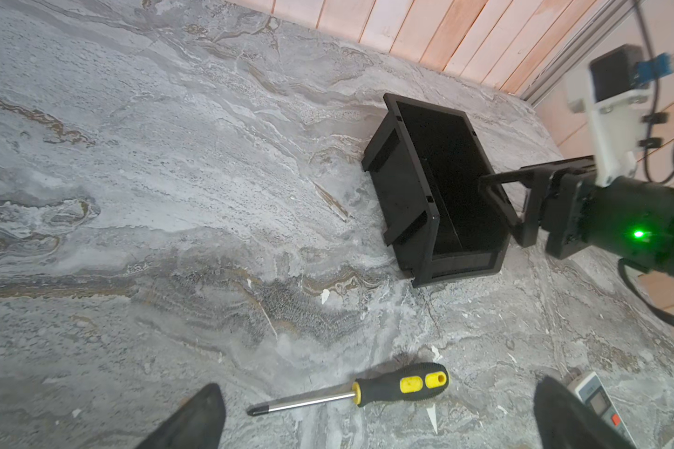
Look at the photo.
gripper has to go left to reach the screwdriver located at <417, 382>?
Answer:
No.
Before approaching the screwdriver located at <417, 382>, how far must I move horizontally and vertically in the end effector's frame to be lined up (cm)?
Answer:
2.8cm to the right; 13.2cm down.
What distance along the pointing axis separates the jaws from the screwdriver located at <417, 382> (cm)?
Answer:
10.1cm.
